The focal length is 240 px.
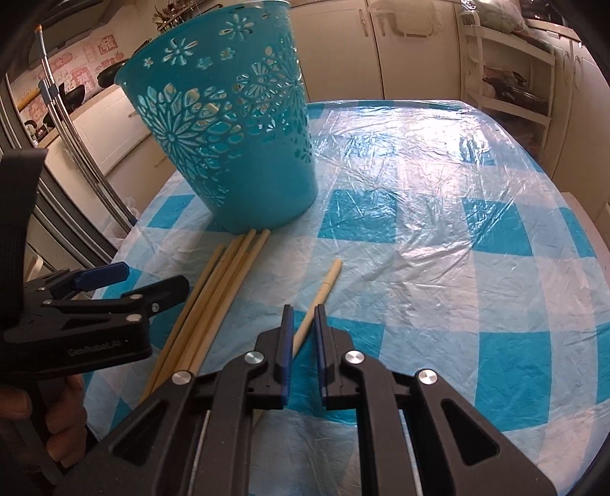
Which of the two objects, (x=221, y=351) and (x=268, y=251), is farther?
(x=268, y=251)

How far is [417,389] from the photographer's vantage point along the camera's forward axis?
0.201ft

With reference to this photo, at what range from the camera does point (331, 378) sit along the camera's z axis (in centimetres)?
7.3

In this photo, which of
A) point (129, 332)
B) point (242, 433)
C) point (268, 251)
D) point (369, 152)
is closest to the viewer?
point (242, 433)

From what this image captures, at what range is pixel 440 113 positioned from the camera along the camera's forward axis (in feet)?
0.809

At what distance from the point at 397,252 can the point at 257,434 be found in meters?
0.137

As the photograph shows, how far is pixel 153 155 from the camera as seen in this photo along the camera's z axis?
3.228ft

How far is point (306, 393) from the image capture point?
0.105m

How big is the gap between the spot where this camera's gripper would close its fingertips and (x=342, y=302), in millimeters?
23

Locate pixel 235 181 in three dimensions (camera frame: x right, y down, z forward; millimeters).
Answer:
(-45, -48, 142)

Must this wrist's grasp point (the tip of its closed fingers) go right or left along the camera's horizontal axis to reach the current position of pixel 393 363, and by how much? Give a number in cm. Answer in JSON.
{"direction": "right", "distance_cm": 4.4}

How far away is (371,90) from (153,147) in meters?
1.138

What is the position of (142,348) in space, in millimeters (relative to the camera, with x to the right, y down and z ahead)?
(-75, 42, 82)

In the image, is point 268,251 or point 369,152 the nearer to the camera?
point 268,251

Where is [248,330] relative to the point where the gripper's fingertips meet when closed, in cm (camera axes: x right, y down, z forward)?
(-3.6, 0.9, 0.7)

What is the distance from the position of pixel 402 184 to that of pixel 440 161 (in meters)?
0.058

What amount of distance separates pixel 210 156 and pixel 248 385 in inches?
4.82

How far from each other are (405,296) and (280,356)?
8.1cm

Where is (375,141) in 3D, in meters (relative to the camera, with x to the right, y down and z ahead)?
(0.079, -0.129, 0.233)

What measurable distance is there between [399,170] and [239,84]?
0.157 m

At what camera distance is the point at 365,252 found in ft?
0.495

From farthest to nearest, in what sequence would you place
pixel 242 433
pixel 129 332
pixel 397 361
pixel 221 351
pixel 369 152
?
pixel 369 152 → pixel 221 351 → pixel 397 361 → pixel 129 332 → pixel 242 433

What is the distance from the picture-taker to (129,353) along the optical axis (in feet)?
0.254

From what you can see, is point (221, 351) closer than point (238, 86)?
No

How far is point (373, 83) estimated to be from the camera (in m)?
0.813

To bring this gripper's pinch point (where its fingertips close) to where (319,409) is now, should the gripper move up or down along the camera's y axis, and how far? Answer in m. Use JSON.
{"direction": "down", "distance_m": 0.040}

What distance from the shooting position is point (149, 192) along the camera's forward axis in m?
1.021
